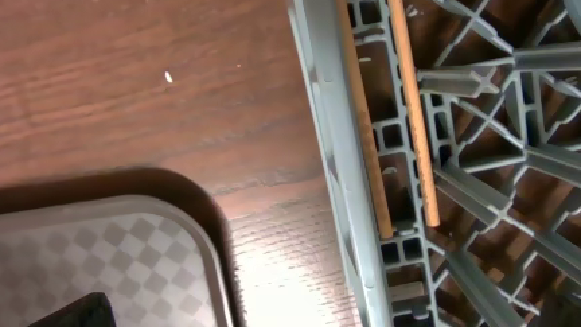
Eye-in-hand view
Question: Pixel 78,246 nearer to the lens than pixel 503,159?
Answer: no

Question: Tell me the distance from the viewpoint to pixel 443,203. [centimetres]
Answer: I'd say 25.8 cm.

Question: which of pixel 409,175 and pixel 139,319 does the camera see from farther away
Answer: Pixel 139,319, I'd say.

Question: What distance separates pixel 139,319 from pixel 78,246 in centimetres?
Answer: approx 5.9 cm

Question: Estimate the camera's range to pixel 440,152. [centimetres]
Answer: 24.0 cm from the camera.

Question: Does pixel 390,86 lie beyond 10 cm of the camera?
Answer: yes

